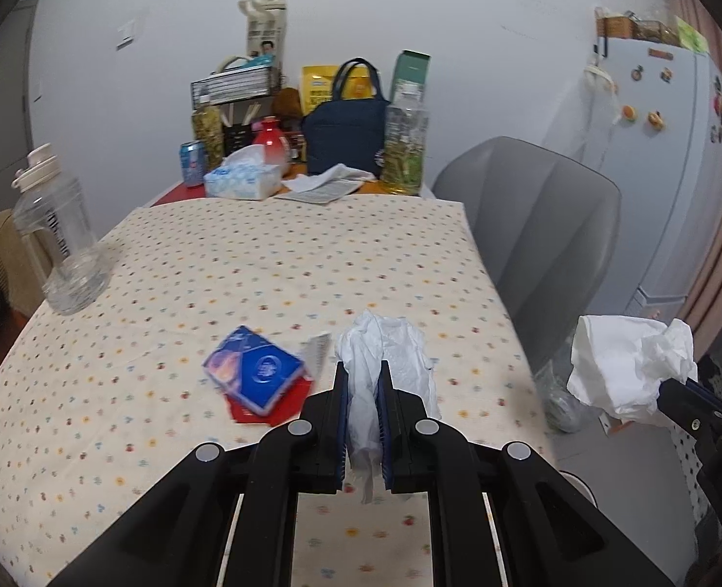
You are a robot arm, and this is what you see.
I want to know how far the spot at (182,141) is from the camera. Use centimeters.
Depth: 83.2 cm.
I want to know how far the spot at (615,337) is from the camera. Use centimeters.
Depth: 12.2 cm.
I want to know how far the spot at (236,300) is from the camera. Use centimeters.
Depth: 30.8 cm.
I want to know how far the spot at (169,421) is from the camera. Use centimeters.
Depth: 18.8 cm.
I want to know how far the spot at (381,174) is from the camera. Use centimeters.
Depth: 60.0 cm.
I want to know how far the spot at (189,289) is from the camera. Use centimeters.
Depth: 31.9 cm.
